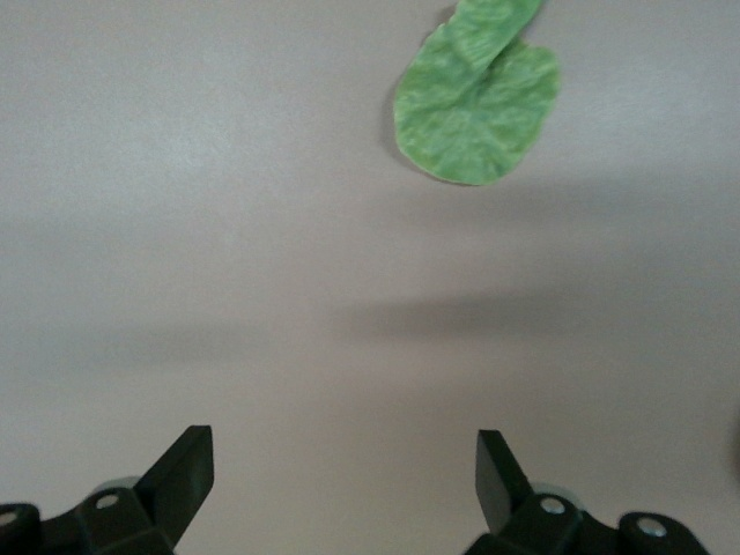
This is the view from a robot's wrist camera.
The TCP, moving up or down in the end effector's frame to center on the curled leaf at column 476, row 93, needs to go 17.9 centimetres up.
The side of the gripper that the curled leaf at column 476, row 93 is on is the right.
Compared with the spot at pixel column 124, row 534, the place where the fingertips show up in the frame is higher.
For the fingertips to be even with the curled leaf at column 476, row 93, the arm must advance 15.9 centimetres.
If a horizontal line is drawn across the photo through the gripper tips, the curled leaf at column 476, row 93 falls above it.
